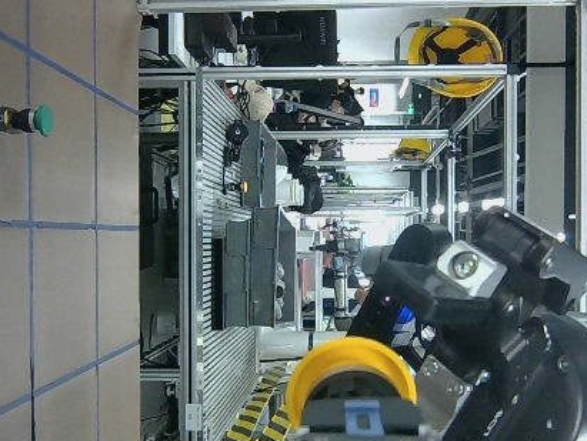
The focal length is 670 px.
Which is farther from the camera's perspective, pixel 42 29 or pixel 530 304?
pixel 42 29

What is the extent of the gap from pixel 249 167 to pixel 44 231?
130.4 centimetres

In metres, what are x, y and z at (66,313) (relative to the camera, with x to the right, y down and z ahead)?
(-0.340, 0.140, 1.011)

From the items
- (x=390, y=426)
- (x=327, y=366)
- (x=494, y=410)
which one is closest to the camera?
(x=390, y=426)

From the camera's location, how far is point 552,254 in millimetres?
251

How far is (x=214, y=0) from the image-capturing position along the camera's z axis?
4.440 ft

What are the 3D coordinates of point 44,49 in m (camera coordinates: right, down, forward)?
(-0.348, -0.240, 0.963)

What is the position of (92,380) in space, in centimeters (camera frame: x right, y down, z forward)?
(-32.9, 26.2, 109.5)

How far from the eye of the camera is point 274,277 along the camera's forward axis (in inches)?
80.82

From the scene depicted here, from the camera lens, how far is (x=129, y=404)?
1274mm

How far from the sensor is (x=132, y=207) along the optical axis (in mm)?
1302

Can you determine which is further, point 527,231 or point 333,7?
point 333,7

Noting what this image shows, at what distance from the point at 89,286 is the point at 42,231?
0.590 ft

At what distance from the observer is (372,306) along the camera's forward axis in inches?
12.48

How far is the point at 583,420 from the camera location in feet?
0.87

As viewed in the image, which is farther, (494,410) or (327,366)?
(494,410)

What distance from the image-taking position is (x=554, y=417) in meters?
0.27

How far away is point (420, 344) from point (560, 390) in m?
0.06

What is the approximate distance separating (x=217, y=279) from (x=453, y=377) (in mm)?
1713

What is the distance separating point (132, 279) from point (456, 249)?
3.541 feet

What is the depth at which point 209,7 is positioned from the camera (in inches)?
53.60

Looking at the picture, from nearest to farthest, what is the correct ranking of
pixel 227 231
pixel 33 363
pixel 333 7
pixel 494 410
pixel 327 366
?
pixel 327 366 → pixel 494 410 → pixel 33 363 → pixel 333 7 → pixel 227 231

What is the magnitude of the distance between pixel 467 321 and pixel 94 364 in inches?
38.04
